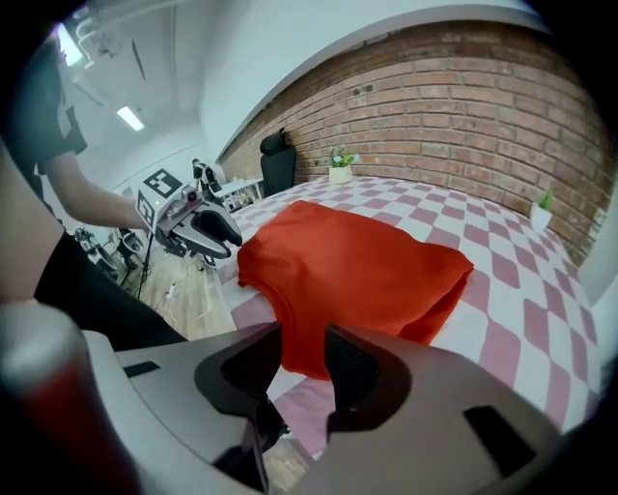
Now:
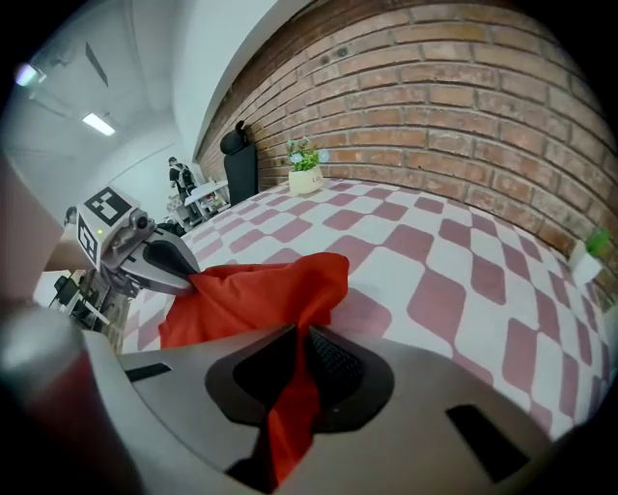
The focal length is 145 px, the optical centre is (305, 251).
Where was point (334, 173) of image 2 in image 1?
[359, 171]
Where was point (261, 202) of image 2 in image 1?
[308, 188]
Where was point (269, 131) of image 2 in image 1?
[307, 138]
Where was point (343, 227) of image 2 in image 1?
[371, 195]
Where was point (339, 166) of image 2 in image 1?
[363, 167]
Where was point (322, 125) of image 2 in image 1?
[351, 137]
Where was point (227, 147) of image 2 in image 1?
[266, 148]
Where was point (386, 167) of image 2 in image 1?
[395, 167]
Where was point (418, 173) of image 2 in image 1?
[416, 170]
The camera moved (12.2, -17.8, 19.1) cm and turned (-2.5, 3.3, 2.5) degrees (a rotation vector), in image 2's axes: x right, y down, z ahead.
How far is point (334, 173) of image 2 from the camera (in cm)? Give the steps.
Same point in image 1: (359, 171)
Lens distortion: too large to triangulate
Depth by eye ≈ 54.3 cm
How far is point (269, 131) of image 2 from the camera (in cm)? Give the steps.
Same point in image 1: (307, 138)
Lens distortion: too large to triangulate
Depth by eye ≈ 64.7 cm
